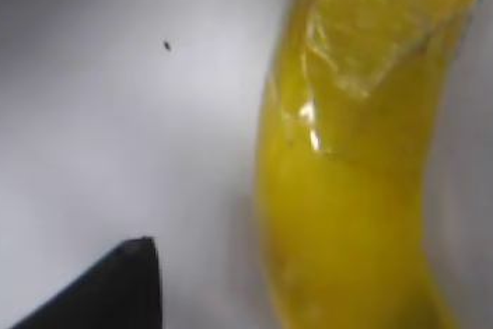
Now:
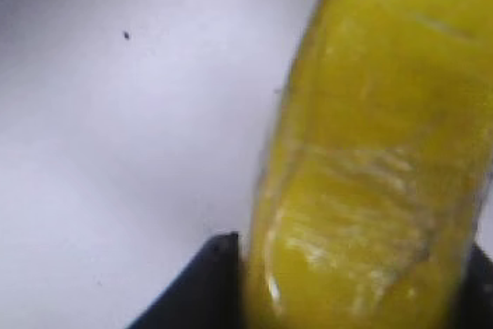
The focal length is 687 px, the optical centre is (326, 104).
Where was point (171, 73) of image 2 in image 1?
[217, 92]
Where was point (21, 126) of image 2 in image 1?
[41, 155]
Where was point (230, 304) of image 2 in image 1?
on the gripper
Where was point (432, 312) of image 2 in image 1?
moved
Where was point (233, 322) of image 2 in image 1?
on the gripper
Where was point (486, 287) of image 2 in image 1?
on the gripper
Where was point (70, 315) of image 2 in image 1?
out of view
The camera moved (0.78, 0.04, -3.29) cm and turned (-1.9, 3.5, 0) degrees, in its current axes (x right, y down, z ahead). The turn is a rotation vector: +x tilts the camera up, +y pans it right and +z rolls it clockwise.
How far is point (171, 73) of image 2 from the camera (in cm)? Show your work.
In image 1: (217, 92)
Lens distortion: small
Without the rotation = (217, 92) rotated by (1.9, -3.5, 0) degrees = (173, 69)
Parallax in y = 69 - 73 = -4 px, too small to triangulate
Estimated depth: about 18.5 cm
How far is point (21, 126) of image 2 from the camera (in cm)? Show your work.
In image 1: (41, 155)
Lens distortion: small
Without the rotation = (41, 155) rotated by (1.9, -3.5, 0) degrees = (-9, 133)
Parallax in x = -9 - 21 = -30 px
Pixels from centre = -9 - 326 = -335 px
Depth = (focal length * move right - pixels from centre * move ahead) / parallax = (687 * 0.78 - (-335) * (-3.29)) / (-30) = (535.86 - 1102.15) / (-30) = -566.29 / (-30) = 18.9 cm
